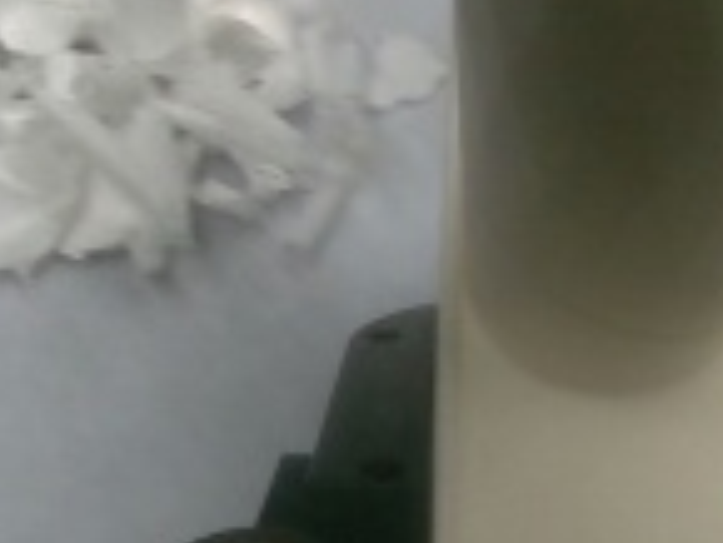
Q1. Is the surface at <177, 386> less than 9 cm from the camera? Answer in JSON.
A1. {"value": false}

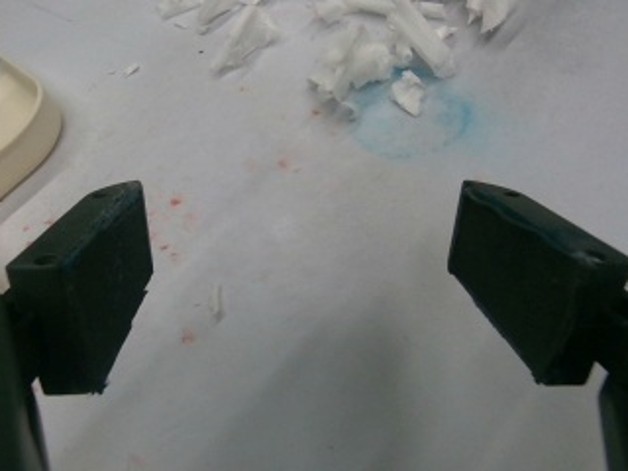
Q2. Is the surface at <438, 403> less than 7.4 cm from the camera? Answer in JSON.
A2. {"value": false}

